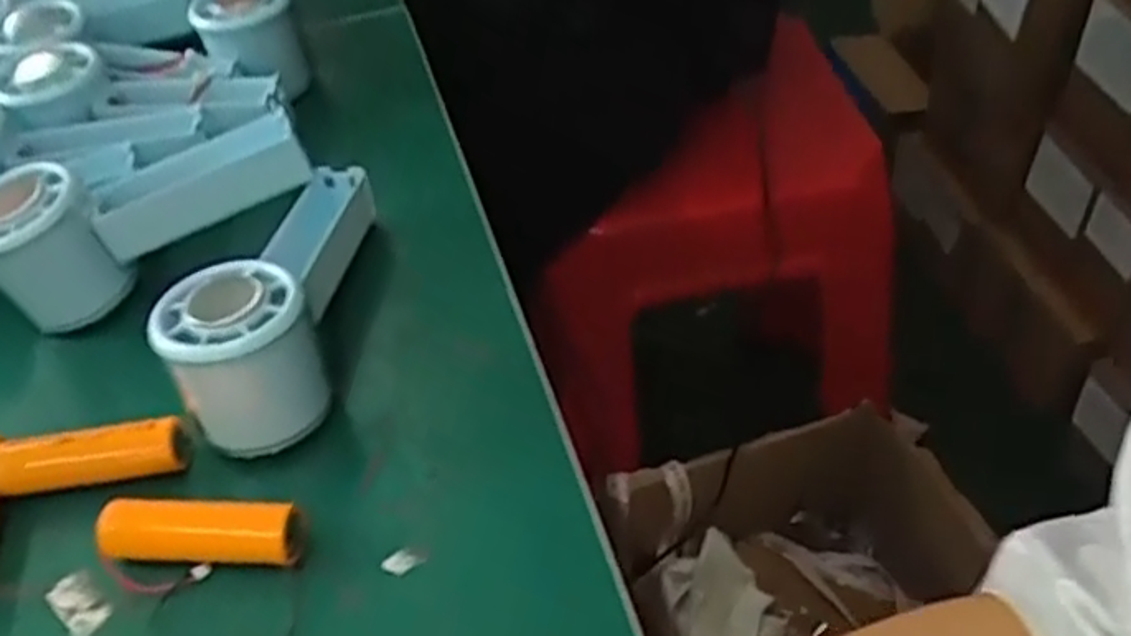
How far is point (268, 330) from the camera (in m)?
0.401
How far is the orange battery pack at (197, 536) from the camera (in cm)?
36.5
